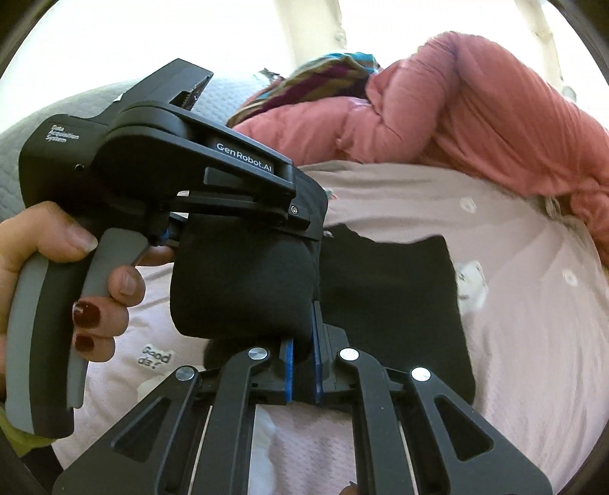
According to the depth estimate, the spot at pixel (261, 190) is 0.092 metres from the camera.
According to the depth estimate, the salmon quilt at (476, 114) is 0.326 metres from the camera.
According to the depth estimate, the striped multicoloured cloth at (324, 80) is 0.515 metres from the camera.
